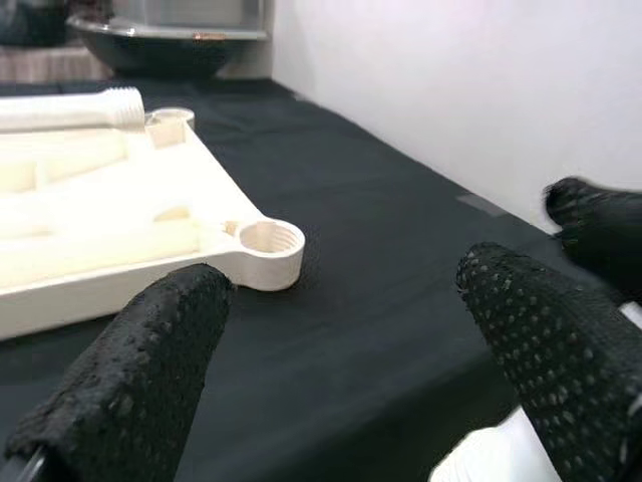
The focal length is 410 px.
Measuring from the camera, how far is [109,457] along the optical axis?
0.06 m

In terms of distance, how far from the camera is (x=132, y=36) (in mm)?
780

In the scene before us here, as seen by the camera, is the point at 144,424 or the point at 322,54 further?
the point at 322,54

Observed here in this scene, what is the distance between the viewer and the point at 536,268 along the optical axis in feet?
0.27

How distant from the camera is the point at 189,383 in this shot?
75mm

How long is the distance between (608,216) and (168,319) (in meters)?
0.12

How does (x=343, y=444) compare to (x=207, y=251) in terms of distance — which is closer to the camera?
(x=343, y=444)

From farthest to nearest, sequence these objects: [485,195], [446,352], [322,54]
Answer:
[322,54] → [485,195] → [446,352]

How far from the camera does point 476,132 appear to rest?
57.0cm

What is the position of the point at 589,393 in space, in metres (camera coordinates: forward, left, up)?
(0.061, -0.040, -0.023)

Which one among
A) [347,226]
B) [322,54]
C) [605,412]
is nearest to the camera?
[605,412]

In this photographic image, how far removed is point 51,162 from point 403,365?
38.9cm

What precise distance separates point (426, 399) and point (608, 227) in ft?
0.63

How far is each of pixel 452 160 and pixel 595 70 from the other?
0.21m

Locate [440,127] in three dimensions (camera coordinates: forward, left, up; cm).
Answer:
(61.8, -17.7, 17.0)

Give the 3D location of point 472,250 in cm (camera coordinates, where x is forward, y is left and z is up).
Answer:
(9.9, -3.6, -0.3)

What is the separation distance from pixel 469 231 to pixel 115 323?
0.46m

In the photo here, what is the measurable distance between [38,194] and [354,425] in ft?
1.17

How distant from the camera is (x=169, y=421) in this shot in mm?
68

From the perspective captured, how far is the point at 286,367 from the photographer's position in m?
0.27

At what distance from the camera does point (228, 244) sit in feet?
1.03

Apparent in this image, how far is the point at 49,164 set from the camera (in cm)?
40.7

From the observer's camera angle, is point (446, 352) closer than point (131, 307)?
No
